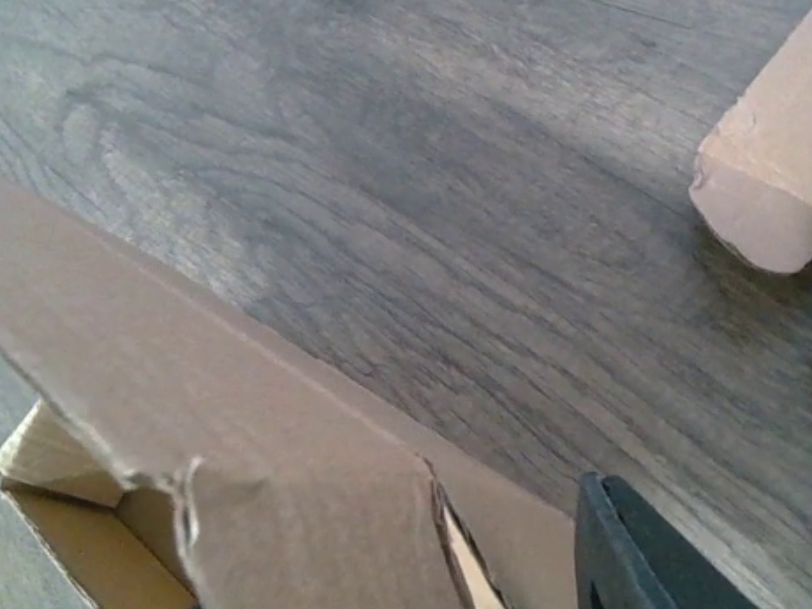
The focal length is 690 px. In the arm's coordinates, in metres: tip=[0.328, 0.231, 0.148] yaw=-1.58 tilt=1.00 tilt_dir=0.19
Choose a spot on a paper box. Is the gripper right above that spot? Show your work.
Paper box: at (314, 497)
Where the gripper would land: (473, 515)
Error right in the picture ≈ -0.003 m
Error up in the picture ≈ -0.005 m (measured parallel to the ground, though from here the point appears above the landing spot)
Picture right, in the arm's axes = (cos(yaw), sin(yaw)) = (cos(-1.58), sin(-1.58)) = (-0.009, -1.000)
Picture up, in the arm's axes = (-sin(yaw), cos(yaw)) = (1.000, -0.009)
Move = error right * picture right + error up * picture up = -0.003 * (-0.009, -1.000) + (-0.005) * (1.000, -0.009) = (-0.005, 0.003) m
New position = tip + move = (0.328, 0.231) + (-0.005, 0.003) = (0.323, 0.234) m
Length of the move = sqrt((-0.005)^2 + 0.003^2) = 0.006 m
Lined up (within 0.02 m)? 0.006 < 0.02, so yes
